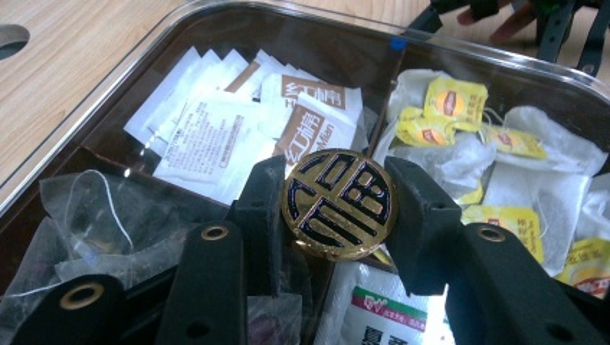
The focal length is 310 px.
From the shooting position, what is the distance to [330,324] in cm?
12.3

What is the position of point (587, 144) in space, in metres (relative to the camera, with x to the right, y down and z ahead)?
(0.146, -0.015, 0.161)

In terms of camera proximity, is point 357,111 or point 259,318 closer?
point 259,318

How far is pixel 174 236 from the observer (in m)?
0.140

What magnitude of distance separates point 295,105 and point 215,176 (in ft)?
0.210

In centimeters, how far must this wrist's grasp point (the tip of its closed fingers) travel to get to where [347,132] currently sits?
8.4

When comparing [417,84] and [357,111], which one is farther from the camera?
[357,111]

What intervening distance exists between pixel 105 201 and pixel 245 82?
0.108m

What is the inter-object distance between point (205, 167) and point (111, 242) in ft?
0.181

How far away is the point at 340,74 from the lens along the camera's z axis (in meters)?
0.215

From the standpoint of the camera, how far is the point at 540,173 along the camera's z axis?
0.497ft

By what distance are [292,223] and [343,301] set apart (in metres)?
0.056

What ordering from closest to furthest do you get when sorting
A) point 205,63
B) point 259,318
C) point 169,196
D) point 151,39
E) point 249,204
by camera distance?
1. point 249,204
2. point 259,318
3. point 169,196
4. point 151,39
5. point 205,63

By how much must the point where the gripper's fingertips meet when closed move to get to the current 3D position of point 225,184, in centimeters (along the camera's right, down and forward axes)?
(-5.0, -0.2, 4.3)

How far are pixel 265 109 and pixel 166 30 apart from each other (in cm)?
7.0

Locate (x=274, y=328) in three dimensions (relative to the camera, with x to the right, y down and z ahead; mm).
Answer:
(-10, 51, 102)

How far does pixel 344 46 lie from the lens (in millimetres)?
199

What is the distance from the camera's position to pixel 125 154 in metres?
0.161

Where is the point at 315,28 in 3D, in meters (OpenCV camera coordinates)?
(0.007, -0.092, 0.197)

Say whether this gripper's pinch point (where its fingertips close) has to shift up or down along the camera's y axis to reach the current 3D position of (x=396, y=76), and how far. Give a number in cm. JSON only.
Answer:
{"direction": "up", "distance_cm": 6.2}

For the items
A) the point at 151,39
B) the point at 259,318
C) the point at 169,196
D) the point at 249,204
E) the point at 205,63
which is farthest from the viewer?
the point at 205,63

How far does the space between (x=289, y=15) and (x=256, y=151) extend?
9.3cm

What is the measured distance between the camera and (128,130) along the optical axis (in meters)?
0.162

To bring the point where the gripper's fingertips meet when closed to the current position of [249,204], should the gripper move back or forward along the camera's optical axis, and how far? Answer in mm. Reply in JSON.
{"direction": "back", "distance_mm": 38}

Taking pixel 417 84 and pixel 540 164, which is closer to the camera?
pixel 540 164

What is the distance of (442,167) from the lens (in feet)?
0.448

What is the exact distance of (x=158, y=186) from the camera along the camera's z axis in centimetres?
14.1
